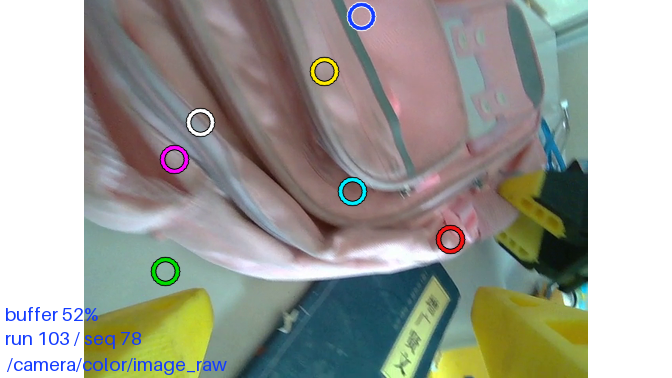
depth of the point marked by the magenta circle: 11cm
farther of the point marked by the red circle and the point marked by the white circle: The point marked by the red circle
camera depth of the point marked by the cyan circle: 16cm
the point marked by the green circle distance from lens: 16cm
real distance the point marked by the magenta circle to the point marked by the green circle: 8cm
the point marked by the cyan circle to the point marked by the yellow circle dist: 6cm
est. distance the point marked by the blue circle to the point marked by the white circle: 11cm
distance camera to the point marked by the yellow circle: 14cm
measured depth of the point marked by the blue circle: 17cm
